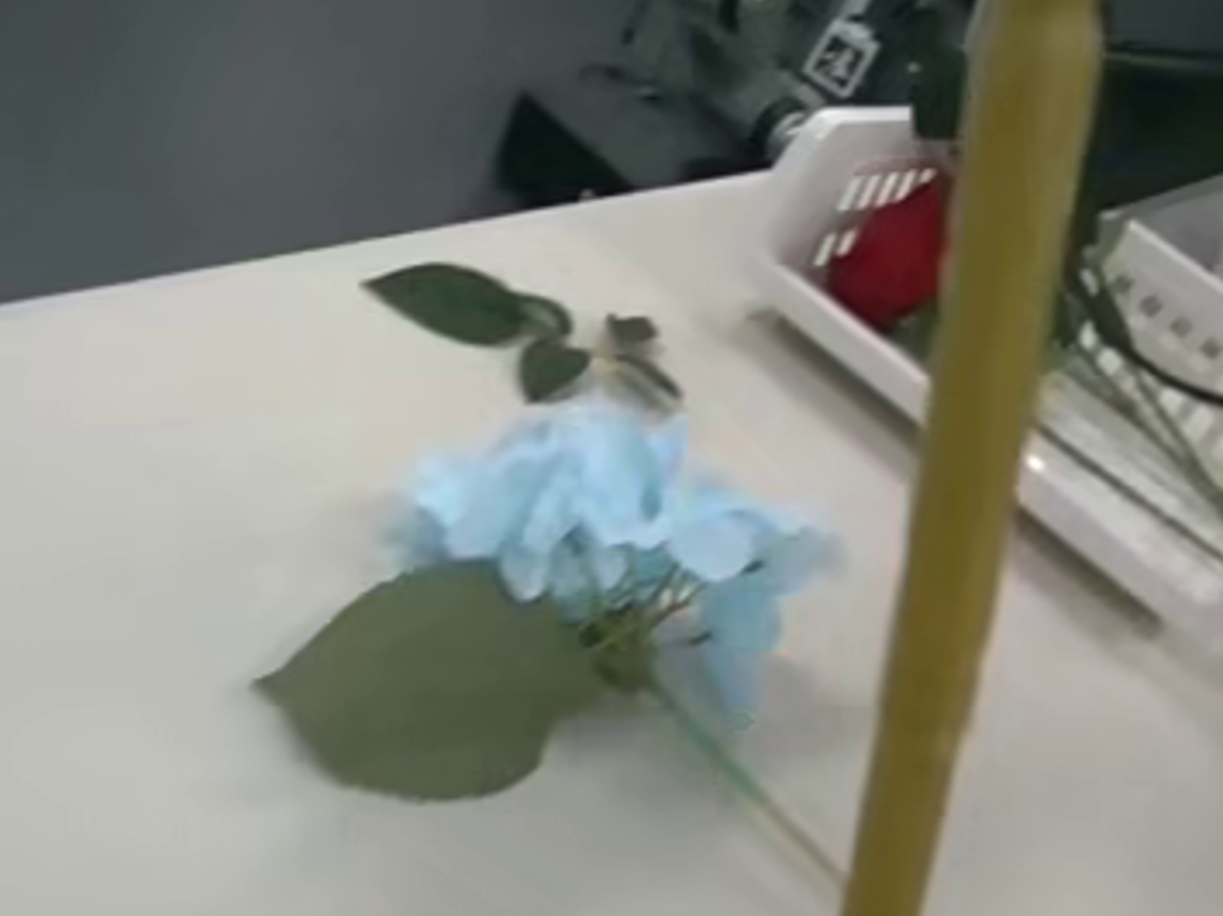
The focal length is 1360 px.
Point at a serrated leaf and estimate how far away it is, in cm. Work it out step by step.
Pixel: (435, 683)
Edges: (338, 776), (538, 602)
Apparent size = sqrt((538 - 338)**2 + (776 - 602)**2) = 265 px
Real size ~ 8.4 cm
Depth = focal length * real size / apparent size = 1360 * 8.4 / 265 = 43.1 cm
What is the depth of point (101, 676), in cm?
41.4
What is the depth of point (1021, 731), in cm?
60.9
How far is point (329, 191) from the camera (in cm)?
227.6
